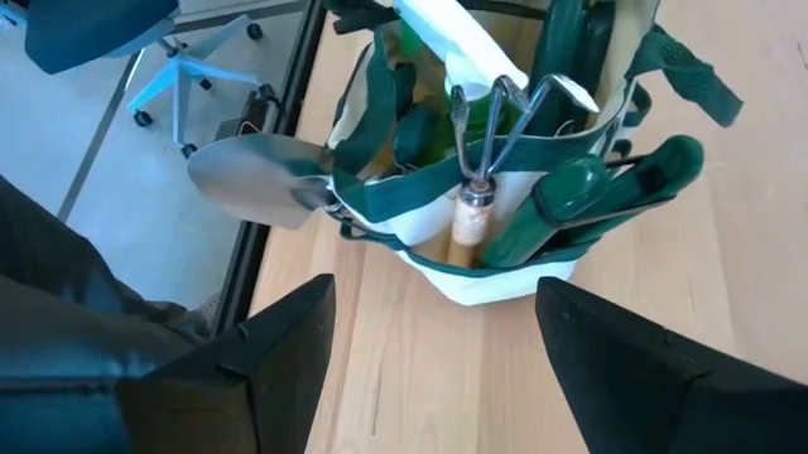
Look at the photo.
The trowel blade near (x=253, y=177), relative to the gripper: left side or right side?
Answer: left
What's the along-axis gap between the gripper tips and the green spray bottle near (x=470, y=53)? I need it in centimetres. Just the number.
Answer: 9.5
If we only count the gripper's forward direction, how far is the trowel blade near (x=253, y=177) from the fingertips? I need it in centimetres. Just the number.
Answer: 8.3
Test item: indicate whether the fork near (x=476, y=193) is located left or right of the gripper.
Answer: right
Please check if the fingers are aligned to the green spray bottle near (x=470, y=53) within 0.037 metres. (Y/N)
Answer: N.
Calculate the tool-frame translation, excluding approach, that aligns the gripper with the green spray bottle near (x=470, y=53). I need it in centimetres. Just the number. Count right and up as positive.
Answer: 1.8, 6.3
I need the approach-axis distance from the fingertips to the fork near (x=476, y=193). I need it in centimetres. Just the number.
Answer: 6.8
